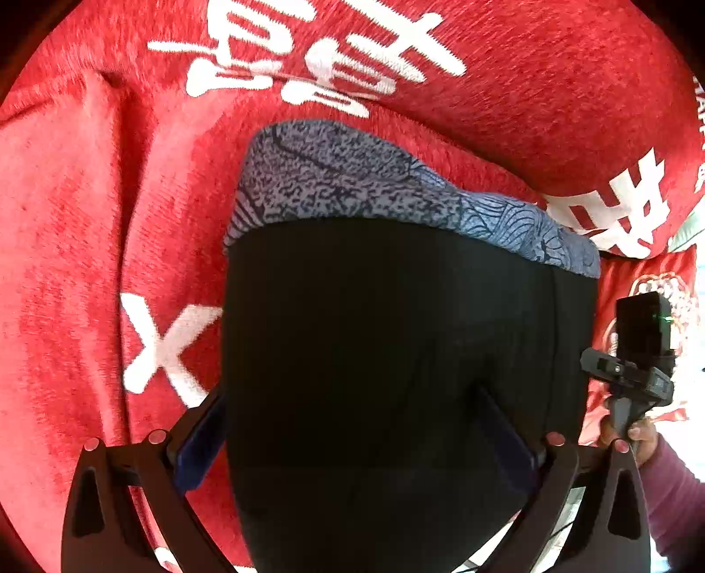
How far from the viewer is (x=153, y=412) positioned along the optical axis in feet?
0.33

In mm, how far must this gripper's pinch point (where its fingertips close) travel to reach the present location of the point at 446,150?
171

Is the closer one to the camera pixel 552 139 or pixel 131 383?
pixel 131 383

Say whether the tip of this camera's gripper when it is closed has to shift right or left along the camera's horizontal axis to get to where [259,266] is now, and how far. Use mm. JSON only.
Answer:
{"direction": "left", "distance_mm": 23}

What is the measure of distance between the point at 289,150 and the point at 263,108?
4.58 inches

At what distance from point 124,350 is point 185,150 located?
4.55 inches

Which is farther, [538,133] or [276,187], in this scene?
[538,133]

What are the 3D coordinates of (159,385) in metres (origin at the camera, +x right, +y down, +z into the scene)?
(-0.097, 0.043, 0.105)

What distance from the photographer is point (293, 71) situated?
12.4 cm

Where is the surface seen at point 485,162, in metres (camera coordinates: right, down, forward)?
(0.110, -0.115, 0.188)

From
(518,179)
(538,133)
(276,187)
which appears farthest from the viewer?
(518,179)

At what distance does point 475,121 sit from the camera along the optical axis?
0.15 m

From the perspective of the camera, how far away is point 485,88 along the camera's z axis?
113mm

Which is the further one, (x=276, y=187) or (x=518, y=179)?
(x=518, y=179)

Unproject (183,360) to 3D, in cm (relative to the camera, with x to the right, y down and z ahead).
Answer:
(-8.3, 2.9, 11.0)

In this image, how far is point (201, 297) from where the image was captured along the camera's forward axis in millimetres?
116

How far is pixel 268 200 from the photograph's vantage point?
61mm

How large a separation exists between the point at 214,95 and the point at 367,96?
0.355 feet

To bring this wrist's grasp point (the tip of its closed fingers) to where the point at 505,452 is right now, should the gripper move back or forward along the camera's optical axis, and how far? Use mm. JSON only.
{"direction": "back", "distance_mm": 60}

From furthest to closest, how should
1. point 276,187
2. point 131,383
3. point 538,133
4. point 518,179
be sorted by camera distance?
point 518,179, point 538,133, point 131,383, point 276,187

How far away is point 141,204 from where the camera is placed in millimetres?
110

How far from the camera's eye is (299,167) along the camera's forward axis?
0.06m

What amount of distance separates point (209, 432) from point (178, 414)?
0.05 metres

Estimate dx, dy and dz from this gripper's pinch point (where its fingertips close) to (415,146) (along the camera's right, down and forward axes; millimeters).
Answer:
(44, -145, 38)

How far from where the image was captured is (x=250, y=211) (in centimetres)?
6.3

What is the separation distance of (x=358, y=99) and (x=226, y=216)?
135mm

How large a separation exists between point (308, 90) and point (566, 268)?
0.22 metres
